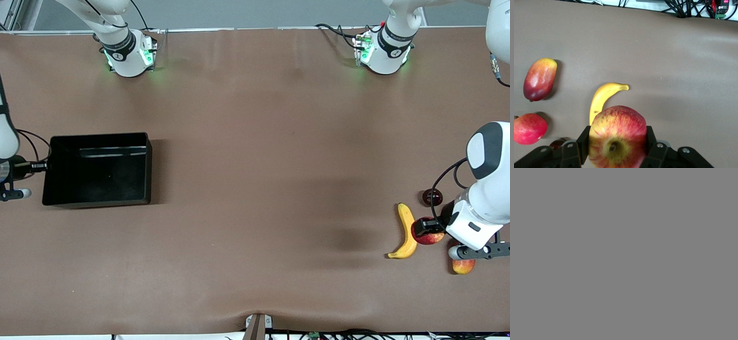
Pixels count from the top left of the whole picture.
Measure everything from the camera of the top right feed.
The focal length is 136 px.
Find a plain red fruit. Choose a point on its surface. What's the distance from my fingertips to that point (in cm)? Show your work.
Where the fingertips would meet: pixel (618, 136), depth ≈ 16.4 cm
Plain red fruit: pixel (528, 128), depth ≈ 33.0 cm
Forward = object depth − fingertip depth = 33.0 − 16.4 = 16.6 cm
Right of the fingertips ≈ -23.1 cm
Down from the fingertips ≈ 4.4 cm
Total distance = √(forward² + right² + down²) = √(16.6² + (-23.1)² + 4.4²) = 28.8 cm
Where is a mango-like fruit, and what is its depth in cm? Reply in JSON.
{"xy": [539, 79], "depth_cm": 33.7}
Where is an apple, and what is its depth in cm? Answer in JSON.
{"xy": [617, 136], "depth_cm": 13.3}
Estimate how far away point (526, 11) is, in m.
0.379
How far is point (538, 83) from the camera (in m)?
0.338
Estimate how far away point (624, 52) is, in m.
0.394
